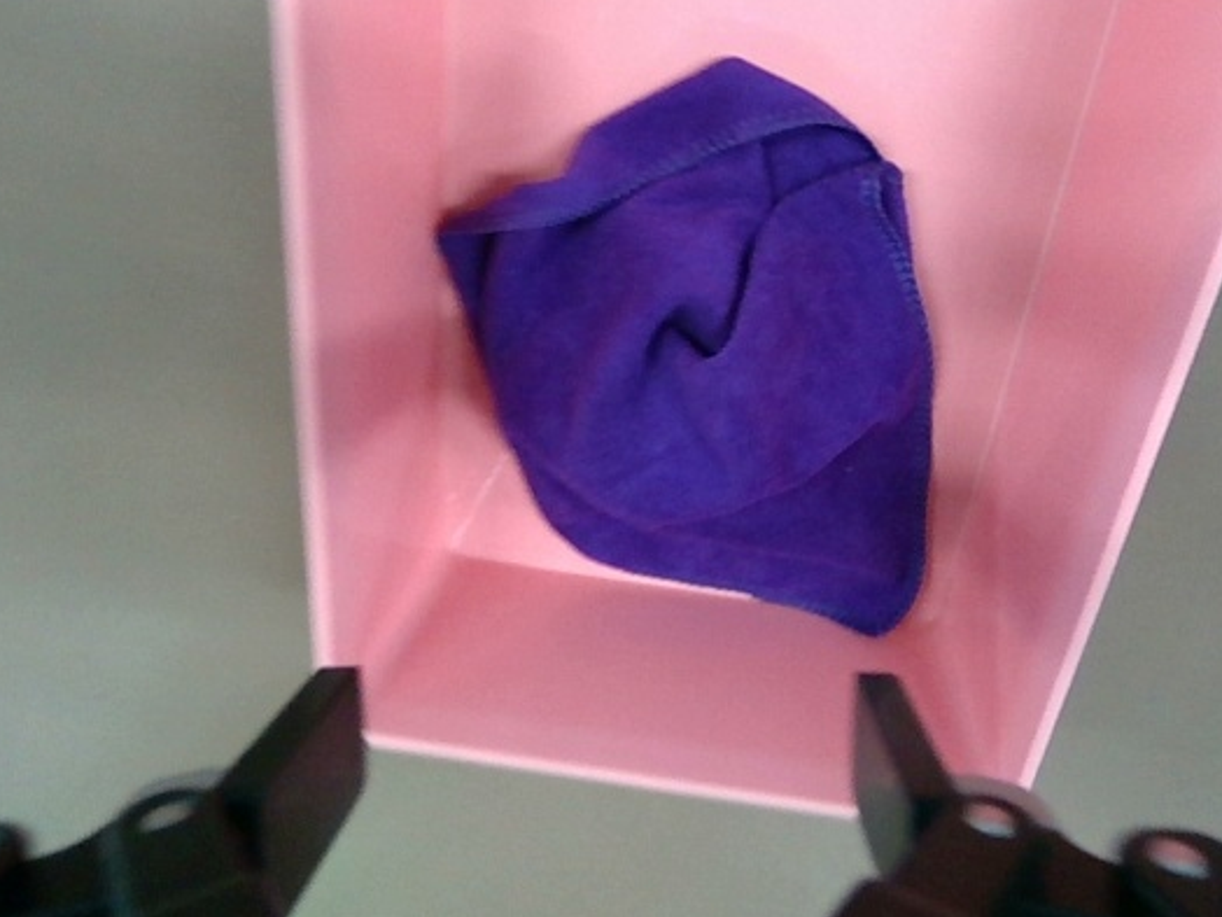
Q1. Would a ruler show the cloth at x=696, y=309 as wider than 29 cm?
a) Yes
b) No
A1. b

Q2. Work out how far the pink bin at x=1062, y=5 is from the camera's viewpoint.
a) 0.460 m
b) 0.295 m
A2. b

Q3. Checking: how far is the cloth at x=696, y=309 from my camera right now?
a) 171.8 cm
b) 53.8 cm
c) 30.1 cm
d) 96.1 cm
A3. c

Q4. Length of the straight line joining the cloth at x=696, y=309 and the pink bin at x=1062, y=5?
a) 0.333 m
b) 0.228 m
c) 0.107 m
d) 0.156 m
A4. d

